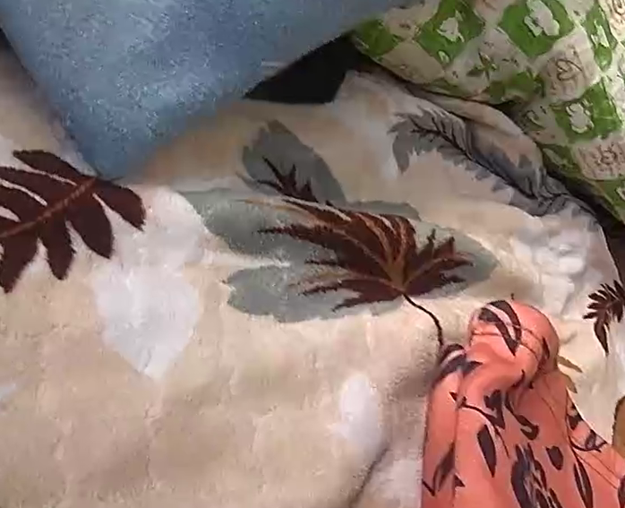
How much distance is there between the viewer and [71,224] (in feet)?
0.604

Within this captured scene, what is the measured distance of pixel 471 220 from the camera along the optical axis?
1.074 feet

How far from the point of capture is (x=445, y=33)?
308 millimetres

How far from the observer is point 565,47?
305mm

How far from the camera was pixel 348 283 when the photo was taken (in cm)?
24.1

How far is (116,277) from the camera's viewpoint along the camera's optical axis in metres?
0.183

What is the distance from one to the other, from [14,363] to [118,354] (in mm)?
34

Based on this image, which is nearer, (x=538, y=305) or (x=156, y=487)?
(x=156, y=487)

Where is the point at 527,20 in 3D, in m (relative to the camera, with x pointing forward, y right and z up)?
(0.300, 0.125, 0.152)

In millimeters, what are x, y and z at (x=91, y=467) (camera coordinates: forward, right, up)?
(137, -63, -57)

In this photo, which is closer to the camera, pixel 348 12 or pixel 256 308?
pixel 256 308

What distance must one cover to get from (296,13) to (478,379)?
0.558 feet

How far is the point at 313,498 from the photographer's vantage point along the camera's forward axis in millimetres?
171

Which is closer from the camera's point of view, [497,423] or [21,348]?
[21,348]

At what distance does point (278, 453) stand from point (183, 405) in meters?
0.036

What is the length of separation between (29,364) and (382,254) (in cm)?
16.5

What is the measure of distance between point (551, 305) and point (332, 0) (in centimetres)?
24.9

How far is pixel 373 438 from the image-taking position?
0.200 m

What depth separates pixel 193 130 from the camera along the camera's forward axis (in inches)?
9.49

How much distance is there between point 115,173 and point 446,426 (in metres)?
0.162

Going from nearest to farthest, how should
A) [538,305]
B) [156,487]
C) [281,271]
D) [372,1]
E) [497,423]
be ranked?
[156,487] < [497,423] < [281,271] < [372,1] < [538,305]

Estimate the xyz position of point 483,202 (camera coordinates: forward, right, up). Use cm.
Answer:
(34.6, 10.9, 3.7)

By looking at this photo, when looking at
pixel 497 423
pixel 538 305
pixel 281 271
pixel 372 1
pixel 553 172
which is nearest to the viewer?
pixel 497 423
